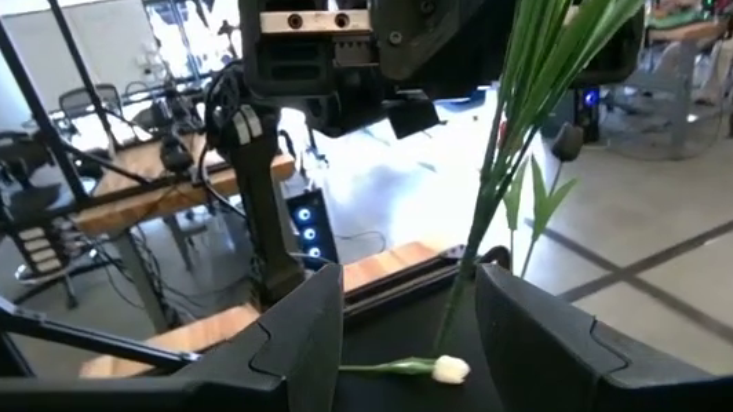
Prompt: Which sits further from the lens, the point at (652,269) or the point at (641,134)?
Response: It's the point at (641,134).

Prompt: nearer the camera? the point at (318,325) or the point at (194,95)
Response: The point at (318,325) is the nearer one.

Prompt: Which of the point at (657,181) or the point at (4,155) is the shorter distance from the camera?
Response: The point at (4,155) is the nearer one.

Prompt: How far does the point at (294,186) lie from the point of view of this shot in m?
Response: It's 2.36 m away.

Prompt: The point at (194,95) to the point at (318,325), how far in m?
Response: About 2.49 m apart.

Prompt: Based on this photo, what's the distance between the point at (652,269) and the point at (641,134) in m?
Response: About 1.65 m apart.

